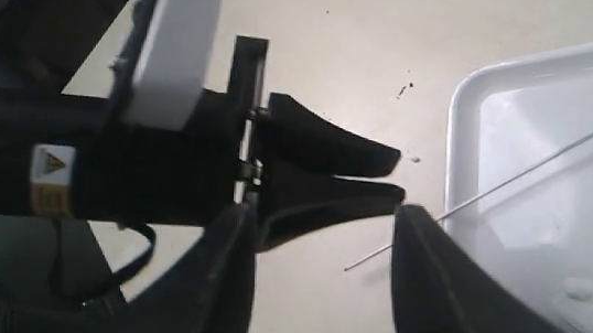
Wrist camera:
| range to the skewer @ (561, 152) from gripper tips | 0.254 meters |
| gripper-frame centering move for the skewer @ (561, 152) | right: 0.144 meters, then down: 0.074 meters |
